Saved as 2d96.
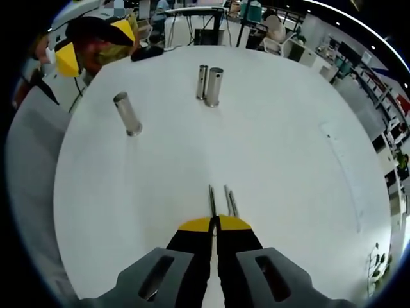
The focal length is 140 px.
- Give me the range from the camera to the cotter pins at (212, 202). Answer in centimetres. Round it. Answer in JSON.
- {"result_cm": 14}
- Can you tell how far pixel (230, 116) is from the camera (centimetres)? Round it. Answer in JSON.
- {"result_cm": 21}
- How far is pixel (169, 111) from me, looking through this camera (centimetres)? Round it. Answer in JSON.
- {"result_cm": 20}
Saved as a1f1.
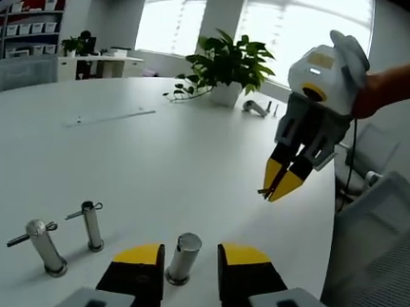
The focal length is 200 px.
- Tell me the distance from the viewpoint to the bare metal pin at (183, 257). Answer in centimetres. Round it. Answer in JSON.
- {"result_cm": 15}
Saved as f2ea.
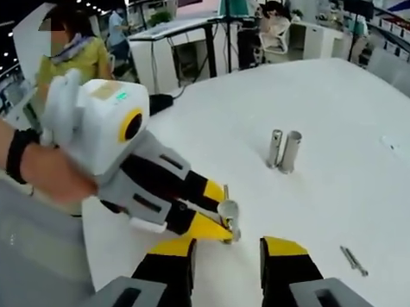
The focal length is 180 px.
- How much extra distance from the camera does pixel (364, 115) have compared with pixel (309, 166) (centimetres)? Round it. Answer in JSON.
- {"result_cm": 8}
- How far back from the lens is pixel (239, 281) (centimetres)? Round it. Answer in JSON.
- {"result_cm": 16}
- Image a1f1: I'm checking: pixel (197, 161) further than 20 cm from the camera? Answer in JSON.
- {"result": true}
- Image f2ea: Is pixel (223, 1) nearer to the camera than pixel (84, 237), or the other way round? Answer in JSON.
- {"result": "pixel (84, 237)"}
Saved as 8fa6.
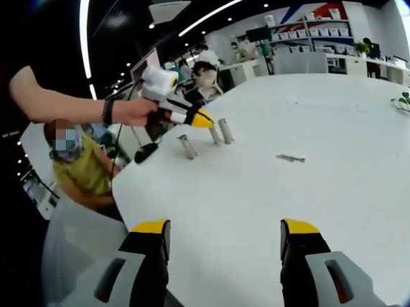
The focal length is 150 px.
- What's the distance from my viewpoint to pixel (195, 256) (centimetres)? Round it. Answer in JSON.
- {"result_cm": 18}
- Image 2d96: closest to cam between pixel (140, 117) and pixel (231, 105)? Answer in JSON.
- {"result": "pixel (140, 117)"}
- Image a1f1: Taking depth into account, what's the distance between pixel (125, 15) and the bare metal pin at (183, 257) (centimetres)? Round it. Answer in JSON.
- {"result_cm": 524}
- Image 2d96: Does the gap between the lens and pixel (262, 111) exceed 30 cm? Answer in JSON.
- {"result": false}
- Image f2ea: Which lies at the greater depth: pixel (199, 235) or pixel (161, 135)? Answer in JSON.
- {"result": "pixel (161, 135)"}
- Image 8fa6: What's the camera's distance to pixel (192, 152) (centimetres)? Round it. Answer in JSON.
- {"result_cm": 39}
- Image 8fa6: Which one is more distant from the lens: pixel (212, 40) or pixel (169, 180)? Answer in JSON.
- {"result": "pixel (212, 40)"}
